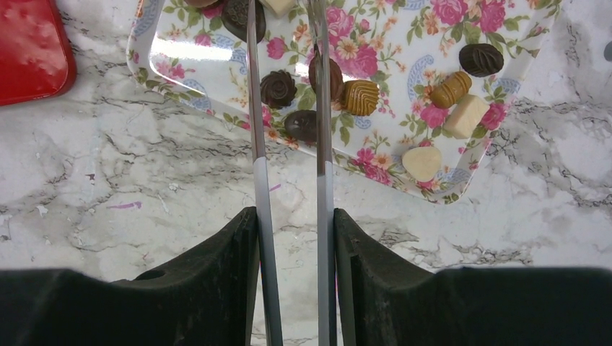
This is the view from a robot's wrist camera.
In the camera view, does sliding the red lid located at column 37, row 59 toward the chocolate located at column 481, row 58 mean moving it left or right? right
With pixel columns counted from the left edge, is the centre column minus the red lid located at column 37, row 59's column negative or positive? positive
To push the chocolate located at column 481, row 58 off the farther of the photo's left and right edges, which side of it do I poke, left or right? right
